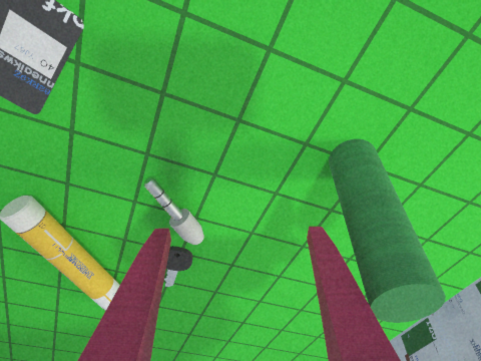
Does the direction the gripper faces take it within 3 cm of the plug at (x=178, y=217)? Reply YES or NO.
NO

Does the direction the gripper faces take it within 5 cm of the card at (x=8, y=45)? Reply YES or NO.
NO

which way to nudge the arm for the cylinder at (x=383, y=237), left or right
Right

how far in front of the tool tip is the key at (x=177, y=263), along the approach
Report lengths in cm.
4.3 cm

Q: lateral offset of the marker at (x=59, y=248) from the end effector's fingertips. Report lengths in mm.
Left: 105 mm

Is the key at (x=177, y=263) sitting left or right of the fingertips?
Left

